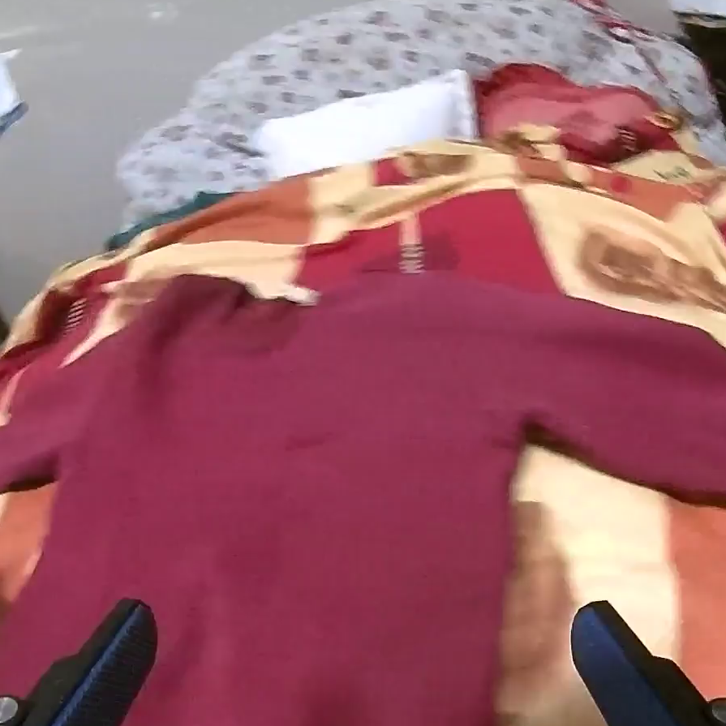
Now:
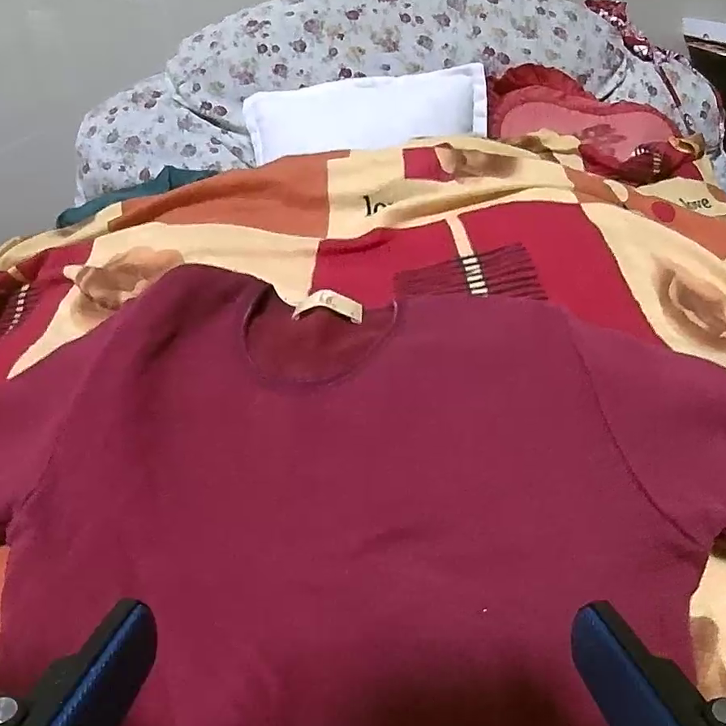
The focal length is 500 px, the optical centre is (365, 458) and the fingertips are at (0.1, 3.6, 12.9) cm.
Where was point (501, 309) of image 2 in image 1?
[415, 280]
